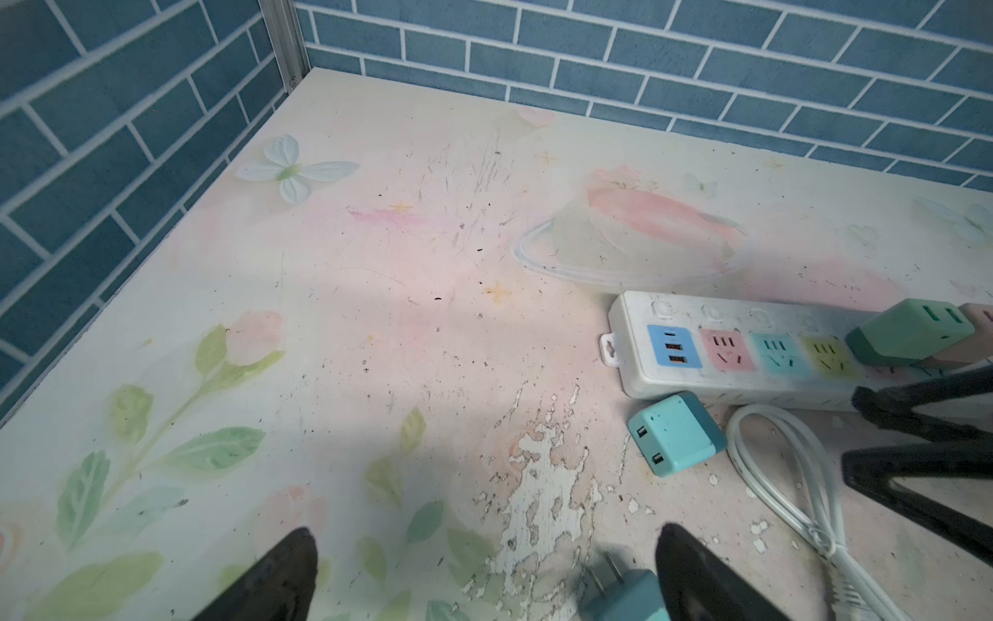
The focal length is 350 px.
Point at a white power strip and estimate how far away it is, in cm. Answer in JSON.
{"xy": [739, 352], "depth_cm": 26.0}
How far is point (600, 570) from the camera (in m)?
0.204
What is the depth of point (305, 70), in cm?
51.1
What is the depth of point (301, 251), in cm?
31.1
